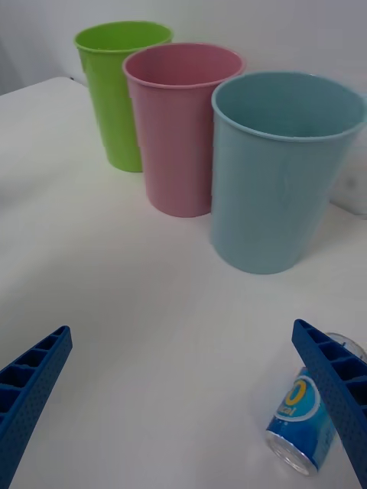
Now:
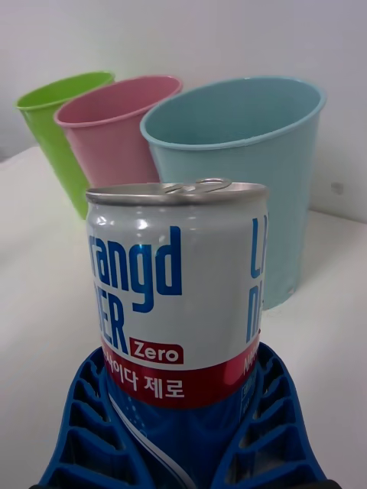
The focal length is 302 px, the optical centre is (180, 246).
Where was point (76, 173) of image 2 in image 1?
[120, 122]
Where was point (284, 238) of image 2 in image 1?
[307, 219]
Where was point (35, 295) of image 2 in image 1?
[67, 228]
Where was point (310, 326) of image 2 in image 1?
[306, 294]
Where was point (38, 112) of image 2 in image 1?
[99, 56]
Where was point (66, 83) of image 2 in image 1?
[120, 27]
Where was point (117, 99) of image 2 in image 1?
[175, 60]
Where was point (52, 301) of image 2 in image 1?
[83, 236]
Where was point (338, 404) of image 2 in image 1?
hidden
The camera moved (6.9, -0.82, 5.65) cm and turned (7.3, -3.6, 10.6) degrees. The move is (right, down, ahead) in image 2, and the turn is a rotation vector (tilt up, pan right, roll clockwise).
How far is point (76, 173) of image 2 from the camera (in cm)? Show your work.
Match in image 1: (120, 122)
Lens distortion: small
With the camera's turn undone = (120, 122) rotated by (-7.3, 3.6, -10.6) degrees = (124, 177)
Parallax in x = 124 - 76 = 48 px
Pixels from centre = 124 - 180 = -56 px
Depth = (focal length × move right - pixels from centre × move ahead) / parallax = (302 × 6.9 - (-56) × 5.65) / 48 = (2083.8 - (-316.4)) / 48 = 2400.2 / 48 = 50.0 cm
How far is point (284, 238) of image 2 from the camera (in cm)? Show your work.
Match in image 1: (307, 219)
Lens distortion: small
With the camera's turn undone = (307, 219) rotated by (-7.3, 3.6, -10.6) degrees = (325, 232)
Parallax in x = 325 - 284 = 41 px
Pixels from centre = 325 - 180 = 145 px
Depth = (focal length × move right - pixels from centre × move ahead) / parallax = (302 × 6.9 - 145 × 5.65) / 41 = (2083.8 - 819.25) / 41 = 1264.55 / 41 = 30.8 cm
